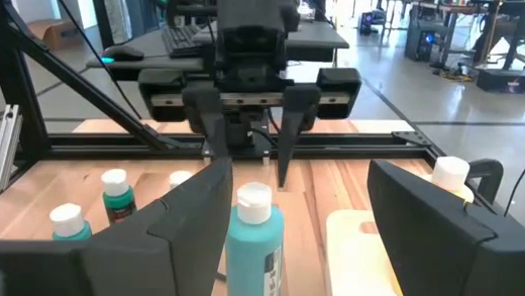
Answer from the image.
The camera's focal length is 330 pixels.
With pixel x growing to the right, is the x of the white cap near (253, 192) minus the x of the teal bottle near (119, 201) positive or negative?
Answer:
Positive
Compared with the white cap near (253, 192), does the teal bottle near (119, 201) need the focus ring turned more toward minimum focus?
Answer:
No
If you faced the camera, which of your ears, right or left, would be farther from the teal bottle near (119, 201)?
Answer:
Left
